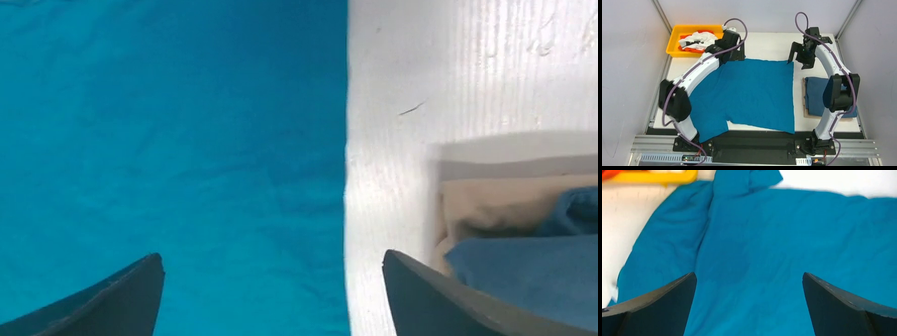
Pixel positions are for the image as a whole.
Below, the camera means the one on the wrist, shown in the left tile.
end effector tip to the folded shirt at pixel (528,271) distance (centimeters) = 12.1
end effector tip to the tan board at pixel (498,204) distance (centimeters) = 13.0
